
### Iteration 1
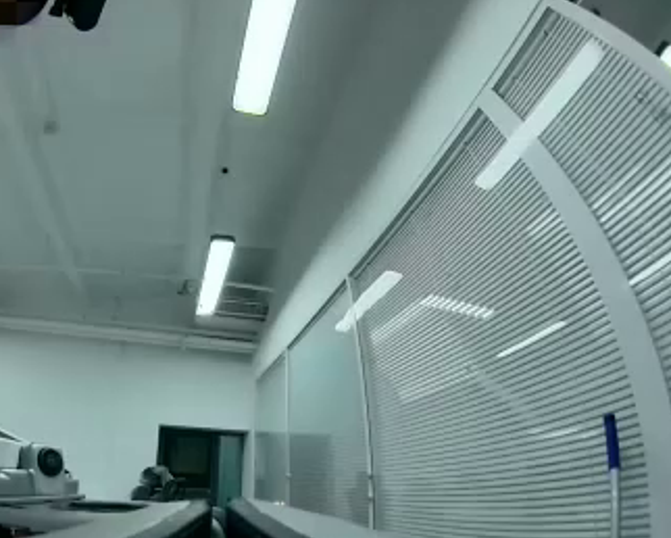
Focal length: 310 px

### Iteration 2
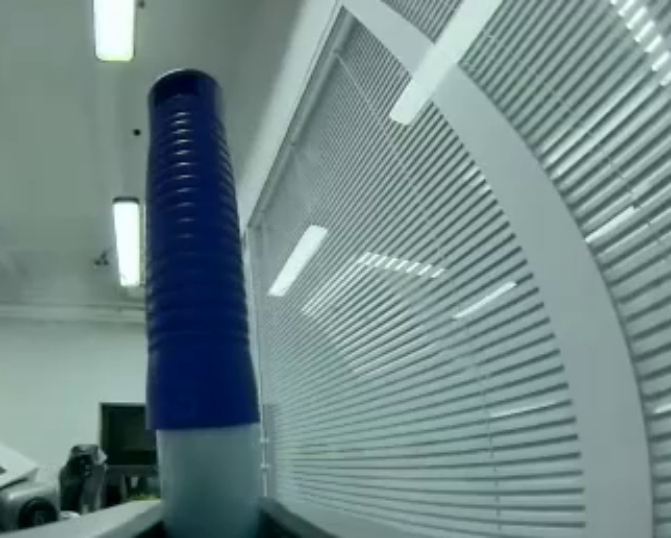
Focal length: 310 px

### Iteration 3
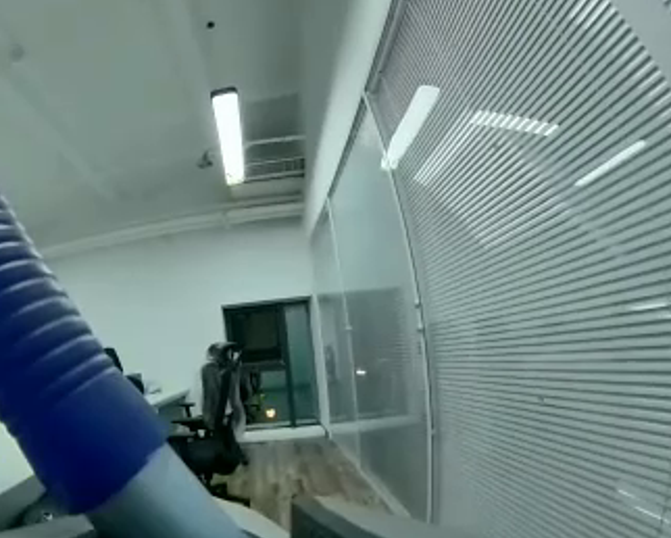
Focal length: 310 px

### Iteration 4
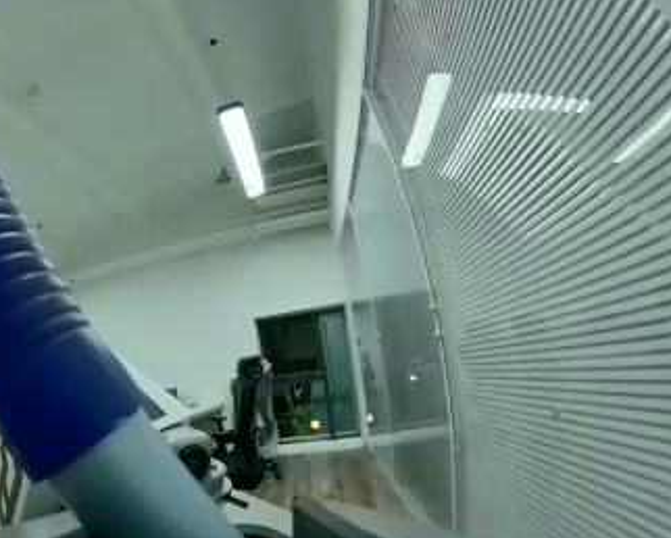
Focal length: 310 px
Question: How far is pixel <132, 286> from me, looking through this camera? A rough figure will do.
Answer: Around 3.7m.

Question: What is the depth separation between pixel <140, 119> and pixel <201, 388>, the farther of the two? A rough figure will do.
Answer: Around 0.9m.

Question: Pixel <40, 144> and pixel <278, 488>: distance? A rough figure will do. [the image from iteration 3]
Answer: Around 3.9m.

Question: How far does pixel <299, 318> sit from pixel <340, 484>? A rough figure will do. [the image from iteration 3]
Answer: Around 2.3m.

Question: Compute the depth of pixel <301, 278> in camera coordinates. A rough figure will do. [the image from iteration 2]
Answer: Around 1.2m.

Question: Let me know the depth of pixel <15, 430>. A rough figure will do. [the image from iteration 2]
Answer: Around 1.9m.

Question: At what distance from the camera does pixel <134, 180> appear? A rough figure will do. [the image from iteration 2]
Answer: Around 2.6m.

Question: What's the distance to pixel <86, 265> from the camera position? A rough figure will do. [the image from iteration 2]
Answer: Around 3.0m.

